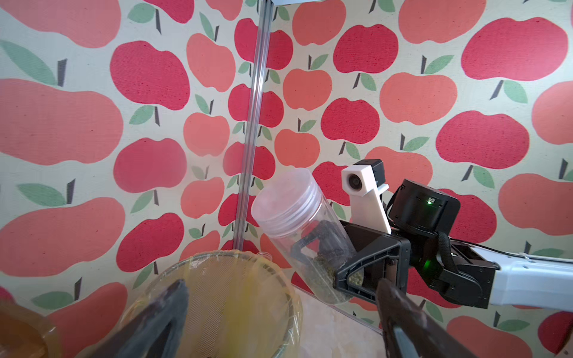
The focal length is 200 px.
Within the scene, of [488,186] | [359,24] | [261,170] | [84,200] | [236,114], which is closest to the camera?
[84,200]

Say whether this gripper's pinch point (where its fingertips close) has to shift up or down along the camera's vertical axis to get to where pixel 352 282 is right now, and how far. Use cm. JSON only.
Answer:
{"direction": "down", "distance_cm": 4.1}

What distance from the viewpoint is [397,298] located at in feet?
0.261

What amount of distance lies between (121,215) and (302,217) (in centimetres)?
51.5

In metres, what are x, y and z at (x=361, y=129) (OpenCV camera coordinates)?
(0.255, -0.138, 0.651)

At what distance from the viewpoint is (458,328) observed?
592 millimetres

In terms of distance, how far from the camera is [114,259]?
0.480 m

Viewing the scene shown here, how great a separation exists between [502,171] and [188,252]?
3.094 ft

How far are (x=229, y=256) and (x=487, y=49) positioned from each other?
2.556 ft

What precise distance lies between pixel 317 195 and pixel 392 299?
0.087 metres

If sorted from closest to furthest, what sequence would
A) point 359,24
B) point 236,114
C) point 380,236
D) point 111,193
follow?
point 380,236 → point 111,193 → point 359,24 → point 236,114

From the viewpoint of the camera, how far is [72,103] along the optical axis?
0.365 metres

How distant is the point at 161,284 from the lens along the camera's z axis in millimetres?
333

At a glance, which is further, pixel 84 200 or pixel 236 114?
pixel 236 114

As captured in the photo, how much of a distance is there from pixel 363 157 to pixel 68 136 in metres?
0.721

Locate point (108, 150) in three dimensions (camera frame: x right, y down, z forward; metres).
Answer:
(-0.373, -0.050, 0.430)

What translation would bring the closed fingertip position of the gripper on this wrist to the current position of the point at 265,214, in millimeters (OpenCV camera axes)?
(-14, -21, 68)

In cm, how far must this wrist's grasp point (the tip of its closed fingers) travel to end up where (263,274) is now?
32.0

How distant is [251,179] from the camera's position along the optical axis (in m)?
0.873

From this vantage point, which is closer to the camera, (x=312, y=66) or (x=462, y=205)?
(x=462, y=205)

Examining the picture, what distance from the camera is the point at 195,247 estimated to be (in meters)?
0.709

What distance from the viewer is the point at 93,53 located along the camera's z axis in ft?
1.245

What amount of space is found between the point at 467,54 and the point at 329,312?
31.73 inches

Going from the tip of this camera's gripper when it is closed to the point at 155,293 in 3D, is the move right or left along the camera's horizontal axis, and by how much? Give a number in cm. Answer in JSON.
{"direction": "left", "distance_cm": 20.1}

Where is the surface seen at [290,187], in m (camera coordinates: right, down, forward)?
(0.006, 0.010, 0.169)

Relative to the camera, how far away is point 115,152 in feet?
1.455

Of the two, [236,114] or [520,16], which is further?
[236,114]
